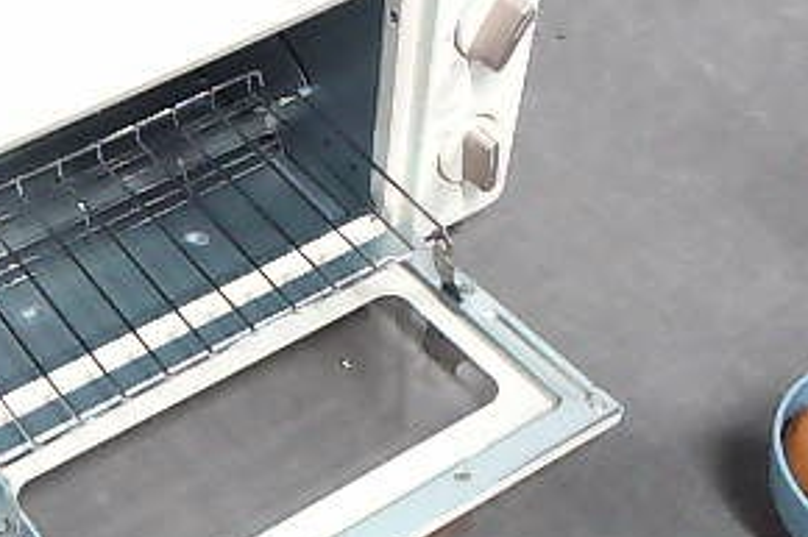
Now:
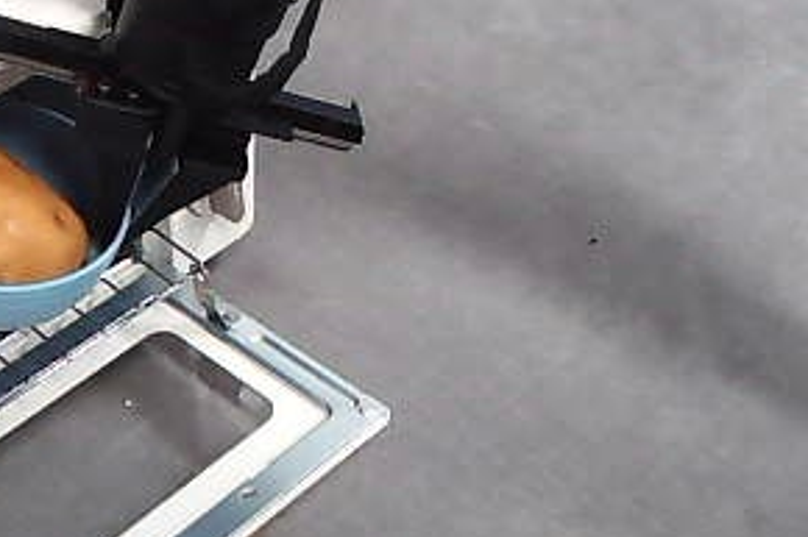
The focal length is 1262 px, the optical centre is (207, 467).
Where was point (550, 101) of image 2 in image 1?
out of view
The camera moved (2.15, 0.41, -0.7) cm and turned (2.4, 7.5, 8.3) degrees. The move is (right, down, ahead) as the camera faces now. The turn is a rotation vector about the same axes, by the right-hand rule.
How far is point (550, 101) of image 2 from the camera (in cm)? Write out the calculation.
In image 1: out of view, so can't triangulate
Depth ~ 82.2 cm
